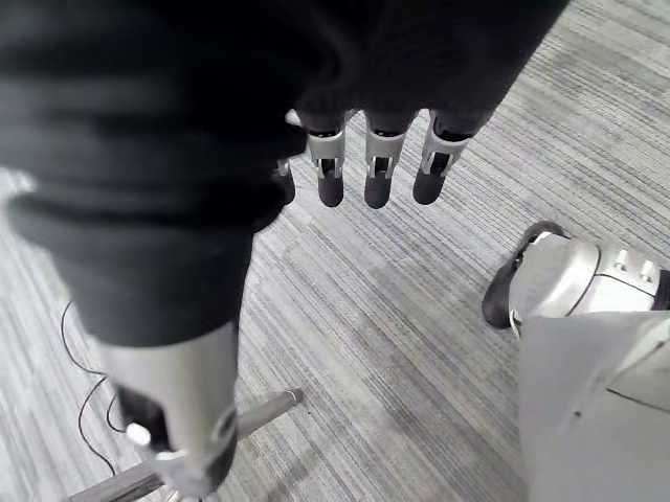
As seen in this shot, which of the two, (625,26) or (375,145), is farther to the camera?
(625,26)

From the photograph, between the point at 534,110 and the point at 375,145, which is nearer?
the point at 375,145

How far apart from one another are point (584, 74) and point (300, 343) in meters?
0.70

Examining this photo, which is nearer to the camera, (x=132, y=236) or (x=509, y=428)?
(x=132, y=236)

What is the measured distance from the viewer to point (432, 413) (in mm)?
551

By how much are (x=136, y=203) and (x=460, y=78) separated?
71 mm

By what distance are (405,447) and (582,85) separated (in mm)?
684

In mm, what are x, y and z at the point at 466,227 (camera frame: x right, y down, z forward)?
(249, -63, 564)

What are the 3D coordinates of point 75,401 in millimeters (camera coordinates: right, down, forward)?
(-680, 376, 858)

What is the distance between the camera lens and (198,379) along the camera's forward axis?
0.242 feet

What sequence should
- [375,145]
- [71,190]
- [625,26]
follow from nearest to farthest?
[71,190], [375,145], [625,26]

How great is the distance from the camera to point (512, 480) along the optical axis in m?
0.50

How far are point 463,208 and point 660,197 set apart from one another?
27.2 centimetres

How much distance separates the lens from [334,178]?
167mm

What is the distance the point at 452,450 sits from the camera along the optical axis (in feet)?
1.75

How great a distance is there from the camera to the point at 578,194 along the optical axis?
1.654 ft

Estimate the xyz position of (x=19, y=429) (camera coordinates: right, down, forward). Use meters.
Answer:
(-0.939, 0.510, 0.949)

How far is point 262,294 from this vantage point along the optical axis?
2.356 feet

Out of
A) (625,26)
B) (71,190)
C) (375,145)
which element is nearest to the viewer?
(71,190)

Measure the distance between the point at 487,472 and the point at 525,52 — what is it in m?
0.63

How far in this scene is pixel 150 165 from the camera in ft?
0.16

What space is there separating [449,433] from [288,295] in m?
0.40

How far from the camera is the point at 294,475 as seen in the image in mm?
638
